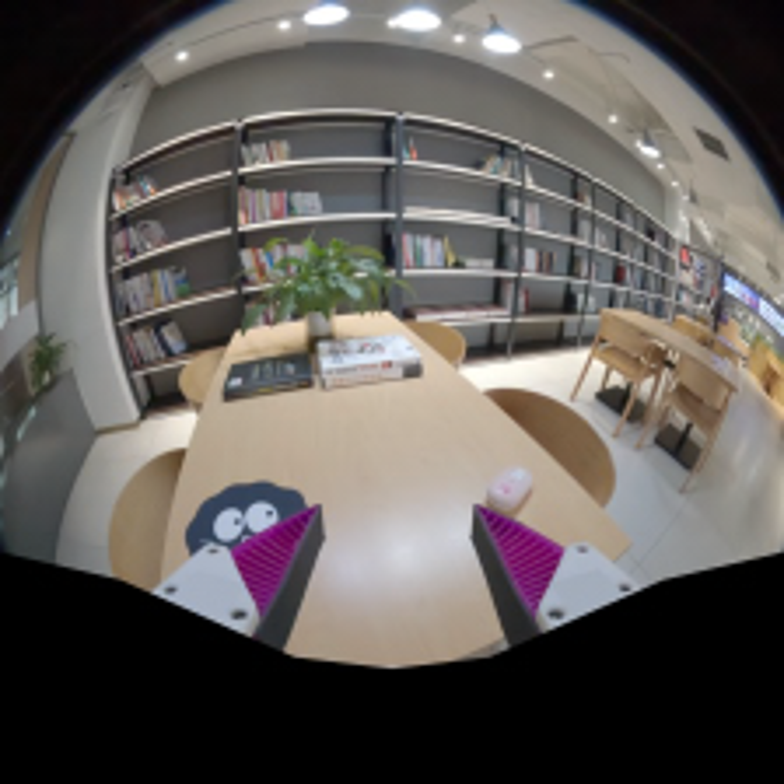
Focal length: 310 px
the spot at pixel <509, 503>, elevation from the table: 2.6 centimetres
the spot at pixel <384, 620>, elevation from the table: 0.0 centimetres
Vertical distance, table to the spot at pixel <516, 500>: 2.5 centimetres
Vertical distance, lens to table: 37.7 centimetres
